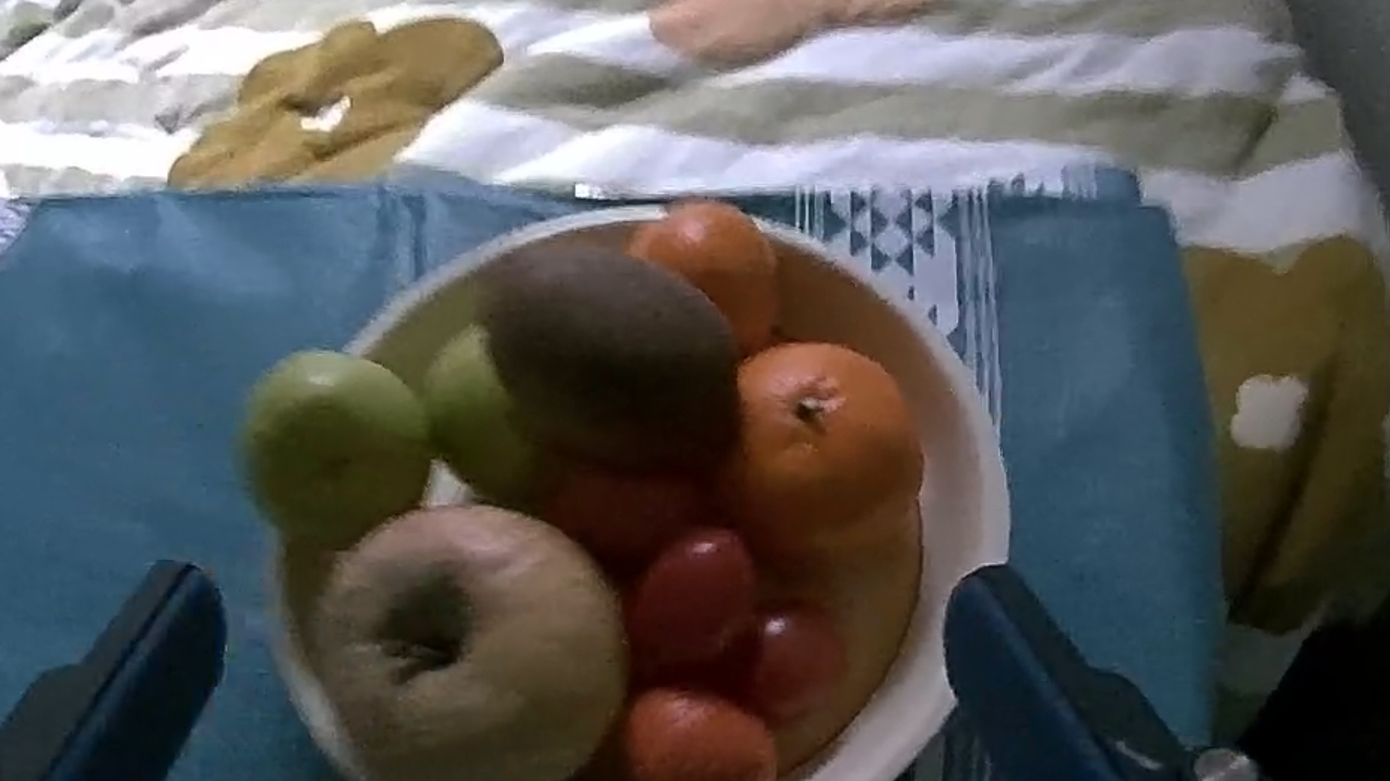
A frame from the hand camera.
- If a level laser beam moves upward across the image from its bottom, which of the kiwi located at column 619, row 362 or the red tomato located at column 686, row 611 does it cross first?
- The red tomato
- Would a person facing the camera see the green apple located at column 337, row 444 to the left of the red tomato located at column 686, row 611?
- No
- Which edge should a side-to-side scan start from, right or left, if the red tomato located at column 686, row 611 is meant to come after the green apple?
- Left
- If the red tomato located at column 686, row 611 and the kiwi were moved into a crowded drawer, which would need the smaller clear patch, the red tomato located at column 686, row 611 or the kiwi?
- The red tomato
